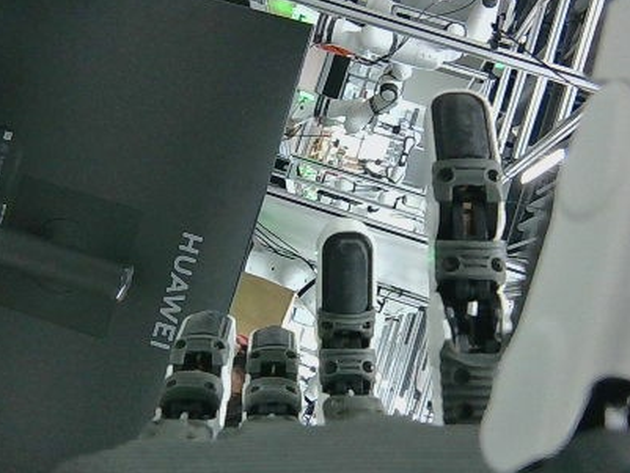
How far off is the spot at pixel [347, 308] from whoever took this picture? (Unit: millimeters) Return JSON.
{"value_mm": 225}
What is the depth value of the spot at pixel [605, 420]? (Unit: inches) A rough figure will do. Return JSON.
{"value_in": 3}
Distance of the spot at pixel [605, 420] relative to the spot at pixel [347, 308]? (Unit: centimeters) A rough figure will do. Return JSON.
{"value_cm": 15}
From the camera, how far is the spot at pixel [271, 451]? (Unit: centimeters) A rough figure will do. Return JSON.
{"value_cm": 10}
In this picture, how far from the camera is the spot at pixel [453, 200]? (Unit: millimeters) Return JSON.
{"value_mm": 181}
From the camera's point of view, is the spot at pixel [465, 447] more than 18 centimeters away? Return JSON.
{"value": false}
